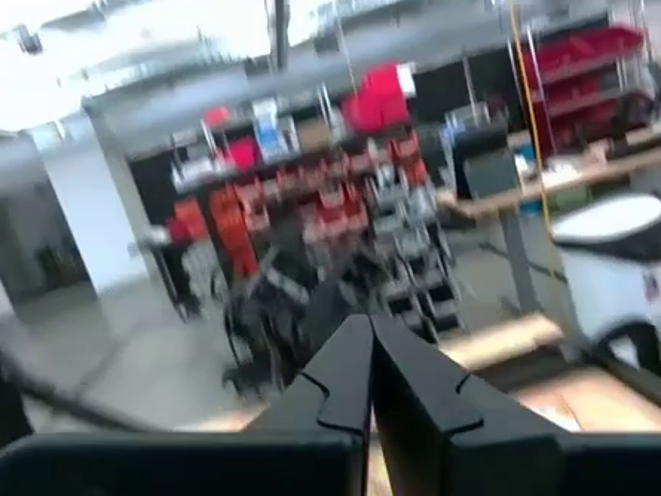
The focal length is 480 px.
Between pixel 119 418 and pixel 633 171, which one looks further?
pixel 633 171

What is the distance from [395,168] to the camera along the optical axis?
7.215 ft

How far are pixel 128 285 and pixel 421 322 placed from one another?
378.8cm

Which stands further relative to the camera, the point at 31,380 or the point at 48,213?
the point at 48,213

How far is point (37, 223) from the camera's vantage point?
4807mm

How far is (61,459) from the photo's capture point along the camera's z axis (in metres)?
0.03

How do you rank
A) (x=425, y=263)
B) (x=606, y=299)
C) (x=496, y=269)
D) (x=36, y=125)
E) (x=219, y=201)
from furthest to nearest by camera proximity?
(x=36, y=125)
(x=496, y=269)
(x=219, y=201)
(x=425, y=263)
(x=606, y=299)

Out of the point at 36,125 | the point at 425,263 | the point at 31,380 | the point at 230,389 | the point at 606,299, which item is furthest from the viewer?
the point at 36,125

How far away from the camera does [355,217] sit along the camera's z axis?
88.42 inches

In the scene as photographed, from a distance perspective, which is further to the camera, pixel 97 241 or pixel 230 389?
pixel 97 241

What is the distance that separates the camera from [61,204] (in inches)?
189.22

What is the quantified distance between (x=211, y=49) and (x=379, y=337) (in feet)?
15.60

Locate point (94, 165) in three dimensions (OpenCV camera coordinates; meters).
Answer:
(-2.379, -0.828, 4.764)

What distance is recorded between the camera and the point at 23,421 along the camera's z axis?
563mm

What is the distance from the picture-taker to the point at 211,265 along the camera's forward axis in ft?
8.75

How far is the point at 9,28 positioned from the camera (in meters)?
3.56

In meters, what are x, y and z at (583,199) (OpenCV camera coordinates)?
(2.035, -0.389, 3.904)

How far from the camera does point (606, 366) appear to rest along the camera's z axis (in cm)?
60.9

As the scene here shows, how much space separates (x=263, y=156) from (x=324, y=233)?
45.7 cm

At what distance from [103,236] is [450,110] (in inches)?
142.62

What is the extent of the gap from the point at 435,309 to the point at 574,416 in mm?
1802

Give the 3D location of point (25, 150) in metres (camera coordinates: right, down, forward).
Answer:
(-3.058, -0.975, 4.720)

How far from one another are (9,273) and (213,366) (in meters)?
3.11
